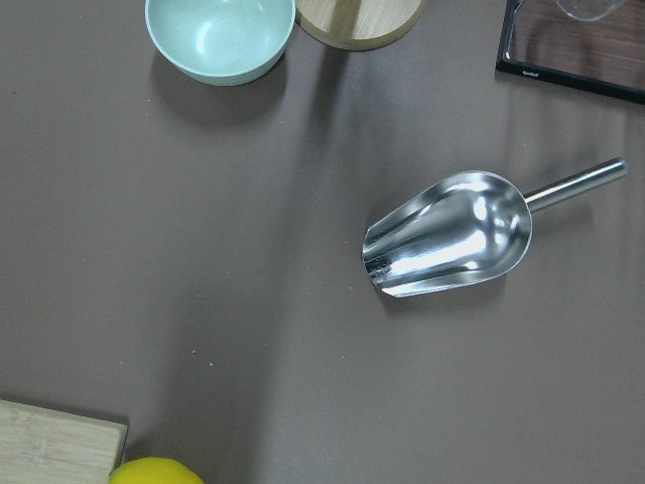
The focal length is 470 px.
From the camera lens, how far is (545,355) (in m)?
0.430

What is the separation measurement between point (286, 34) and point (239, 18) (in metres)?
0.084

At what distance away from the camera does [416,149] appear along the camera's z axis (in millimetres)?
461

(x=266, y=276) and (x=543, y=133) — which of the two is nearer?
(x=266, y=276)

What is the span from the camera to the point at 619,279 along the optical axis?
444mm

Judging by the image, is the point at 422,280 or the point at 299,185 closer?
the point at 422,280

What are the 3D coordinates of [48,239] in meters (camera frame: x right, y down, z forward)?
(-0.256, -0.001, 0.434)

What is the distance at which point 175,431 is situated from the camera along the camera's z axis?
1.340ft

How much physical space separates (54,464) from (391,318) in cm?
31.4

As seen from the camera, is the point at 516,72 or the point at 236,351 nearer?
the point at 236,351

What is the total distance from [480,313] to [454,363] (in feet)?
0.174

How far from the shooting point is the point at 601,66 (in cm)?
47.1

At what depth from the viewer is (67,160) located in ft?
1.470

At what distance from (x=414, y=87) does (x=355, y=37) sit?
7.8cm

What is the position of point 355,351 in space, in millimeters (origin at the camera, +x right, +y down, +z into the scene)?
(29, 101, 425)

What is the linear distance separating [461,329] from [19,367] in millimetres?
400

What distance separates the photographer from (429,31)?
1.588 ft

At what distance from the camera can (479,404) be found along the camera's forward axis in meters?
0.421

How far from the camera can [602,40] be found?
476mm

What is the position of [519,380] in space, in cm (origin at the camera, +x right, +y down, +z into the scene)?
(17.9, 12.8, 42.5)

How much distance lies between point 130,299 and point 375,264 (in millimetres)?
227
